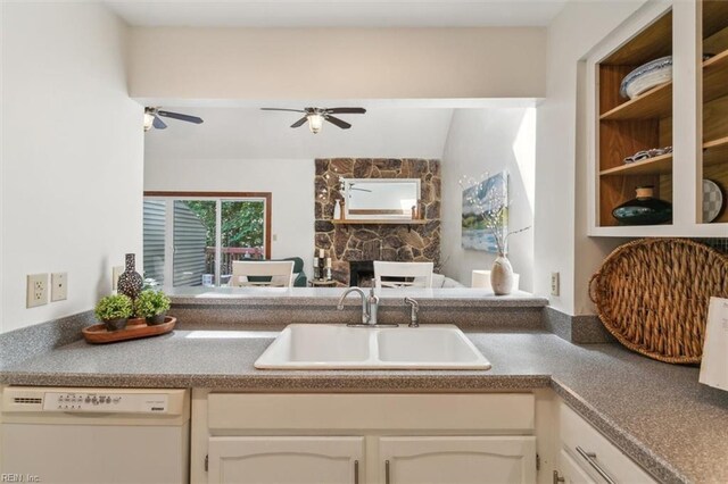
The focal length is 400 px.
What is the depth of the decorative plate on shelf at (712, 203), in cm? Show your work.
Opposite edges: (708, 178), (708, 223)
True size ≈ 13.0 cm
Size in pixels = 223 - 178 = 45 px
Distance = focal length * true size / size in pixels = 400 * 13.0 / 45 = 115.6 cm
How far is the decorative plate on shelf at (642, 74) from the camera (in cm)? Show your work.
Opposite edges: (619, 90), (672, 65)
True size ≈ 17.9 cm
Size in pixels = sqrt((672 - 619)^2 + (90 - 65)^2) = 59 px
Distance = focal length * true size / size in pixels = 400 * 17.9 / 59 = 121.4 cm
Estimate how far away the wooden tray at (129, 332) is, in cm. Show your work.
Opposite edges: (82, 336), (176, 322)
True size ≈ 37.5 cm
Size in pixels = sqrt((176 - 82)^2 + (336 - 322)^2) = 95 px
Distance = focal length * true size / size in pixels = 400 * 37.5 / 95 = 157.9 cm
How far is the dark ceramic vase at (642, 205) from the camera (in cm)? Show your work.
Opposite edges: (612, 209), (672, 209)
True size ≈ 18.8 cm
Size in pixels = 672 - 612 = 60 px
Distance = focal length * true size / size in pixels = 400 * 18.8 / 60 = 125.3 cm
